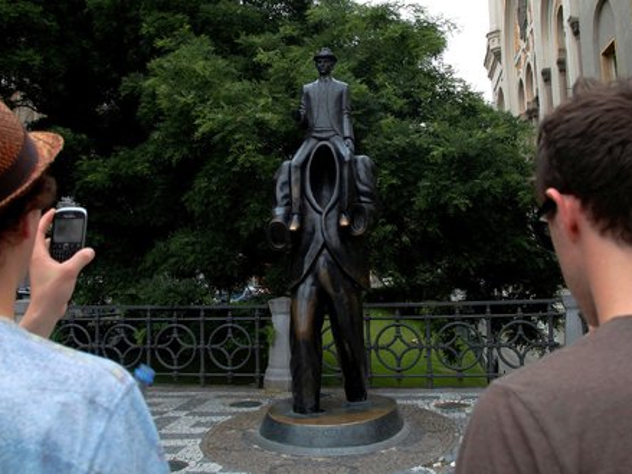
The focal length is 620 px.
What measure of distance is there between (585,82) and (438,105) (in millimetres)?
9549

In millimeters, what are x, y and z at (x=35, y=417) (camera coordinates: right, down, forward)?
(-436, 279, 949)

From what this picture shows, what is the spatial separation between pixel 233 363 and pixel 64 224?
7.63 metres

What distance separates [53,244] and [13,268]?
925 mm

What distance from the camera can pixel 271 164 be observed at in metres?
8.86

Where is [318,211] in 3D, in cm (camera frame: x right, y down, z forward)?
(2, -22, 527)

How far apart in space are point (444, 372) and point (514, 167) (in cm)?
341

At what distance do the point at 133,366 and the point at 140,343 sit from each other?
3.09 feet

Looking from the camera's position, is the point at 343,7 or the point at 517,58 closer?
the point at 343,7

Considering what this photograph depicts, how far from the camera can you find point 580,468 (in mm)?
950

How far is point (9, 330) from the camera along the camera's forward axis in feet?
3.45

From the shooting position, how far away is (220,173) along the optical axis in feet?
30.5

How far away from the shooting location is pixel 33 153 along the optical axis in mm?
1184

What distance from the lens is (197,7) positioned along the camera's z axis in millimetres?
11166

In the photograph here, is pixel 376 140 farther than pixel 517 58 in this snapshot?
No

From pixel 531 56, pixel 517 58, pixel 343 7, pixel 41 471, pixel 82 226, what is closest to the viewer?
pixel 41 471

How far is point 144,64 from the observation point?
1165 cm

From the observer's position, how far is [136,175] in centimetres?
1031

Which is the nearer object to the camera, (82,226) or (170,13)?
(82,226)

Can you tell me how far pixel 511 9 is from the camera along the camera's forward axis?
36.2 meters

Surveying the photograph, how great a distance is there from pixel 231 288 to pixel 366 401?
5.43 meters

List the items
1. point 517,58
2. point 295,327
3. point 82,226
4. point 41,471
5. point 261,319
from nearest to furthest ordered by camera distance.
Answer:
point 41,471, point 82,226, point 295,327, point 261,319, point 517,58

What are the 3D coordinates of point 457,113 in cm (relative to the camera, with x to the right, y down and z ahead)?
(230, -202, 1024)
